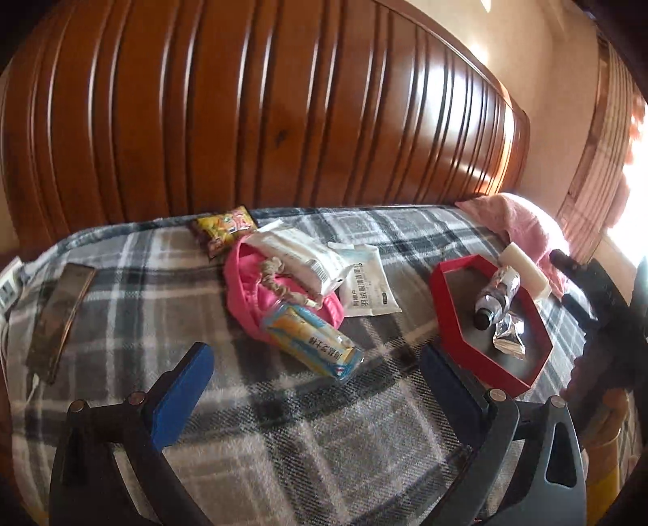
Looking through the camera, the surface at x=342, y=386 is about 11.7 inches away.
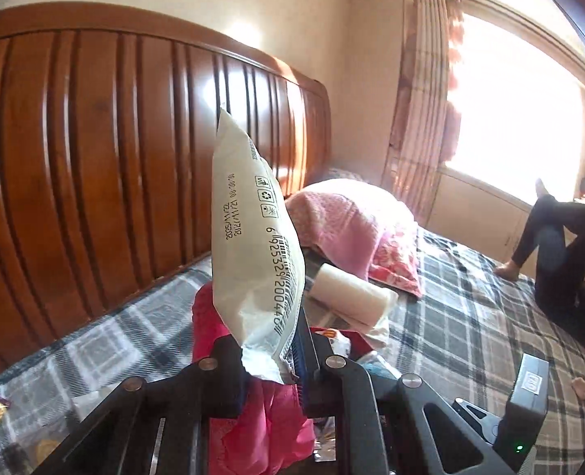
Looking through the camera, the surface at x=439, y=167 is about 56.1 inches away.
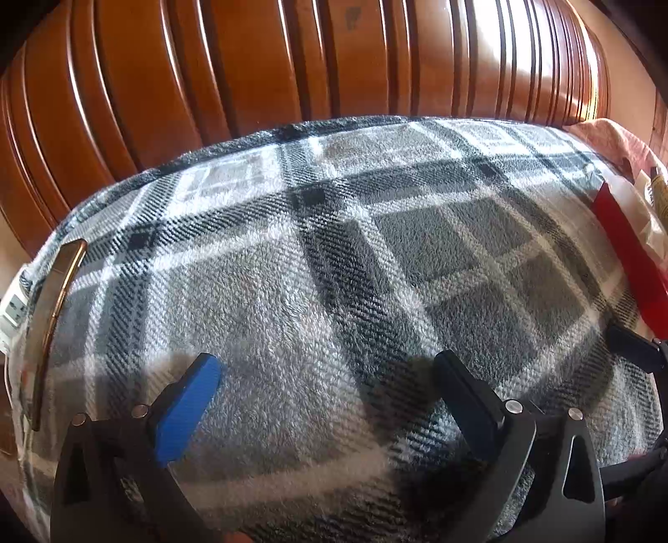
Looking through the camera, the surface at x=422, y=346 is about 4.7 inches away.
